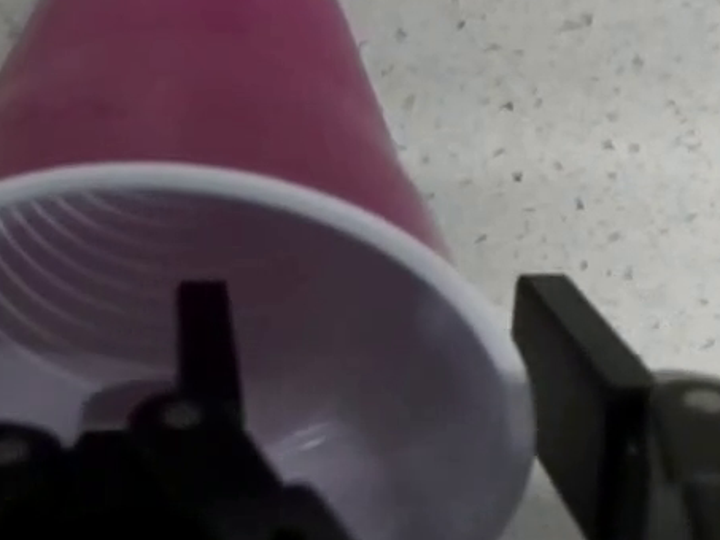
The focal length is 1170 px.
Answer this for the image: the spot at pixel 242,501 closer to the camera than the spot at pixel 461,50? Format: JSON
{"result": true}
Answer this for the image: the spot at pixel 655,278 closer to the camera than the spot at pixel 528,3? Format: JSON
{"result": false}
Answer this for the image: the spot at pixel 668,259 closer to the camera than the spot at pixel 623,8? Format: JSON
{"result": false}
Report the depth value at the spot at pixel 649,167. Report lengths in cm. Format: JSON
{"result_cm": 26.7}
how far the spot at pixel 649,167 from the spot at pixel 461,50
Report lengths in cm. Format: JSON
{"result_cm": 5.2}
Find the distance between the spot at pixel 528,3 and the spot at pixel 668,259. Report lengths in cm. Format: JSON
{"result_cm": 7.7}
